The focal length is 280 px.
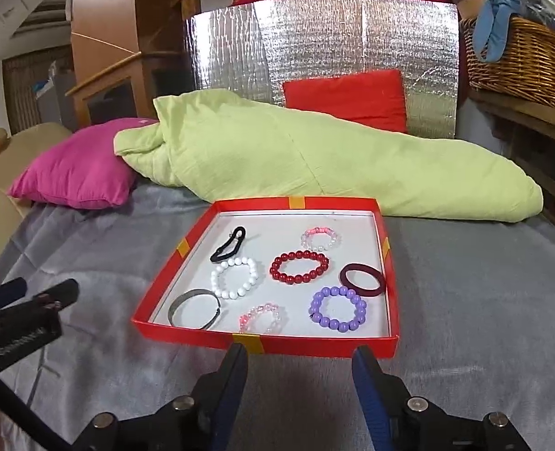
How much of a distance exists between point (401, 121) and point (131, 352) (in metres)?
0.928

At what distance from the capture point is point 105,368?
9.10 inches

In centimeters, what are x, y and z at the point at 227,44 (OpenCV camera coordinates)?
(-19.7, -70.3, 90.8)

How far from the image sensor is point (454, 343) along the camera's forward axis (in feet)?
0.686

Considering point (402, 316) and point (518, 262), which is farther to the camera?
point (518, 262)

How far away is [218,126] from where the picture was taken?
49.6 cm

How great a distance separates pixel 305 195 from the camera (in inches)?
18.46

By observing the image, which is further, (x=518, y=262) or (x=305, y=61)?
(x=305, y=61)

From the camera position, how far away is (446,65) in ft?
2.367

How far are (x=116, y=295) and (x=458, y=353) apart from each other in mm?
417

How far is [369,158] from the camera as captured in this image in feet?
1.423

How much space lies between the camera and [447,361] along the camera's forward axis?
0.195m

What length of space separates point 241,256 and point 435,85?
2.932ft

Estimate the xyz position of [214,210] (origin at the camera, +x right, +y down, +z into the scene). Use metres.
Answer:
(-0.106, -0.027, 0.468)

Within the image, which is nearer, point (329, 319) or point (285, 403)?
point (285, 403)

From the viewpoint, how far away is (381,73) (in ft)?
2.689

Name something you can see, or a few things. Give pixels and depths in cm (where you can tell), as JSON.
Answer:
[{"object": "bracelets", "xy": [300, 268]}, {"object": "black cable", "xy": [36, 430]}, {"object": "red tray", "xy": [265, 346], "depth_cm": 22.7}]

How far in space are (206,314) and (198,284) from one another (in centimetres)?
5.6
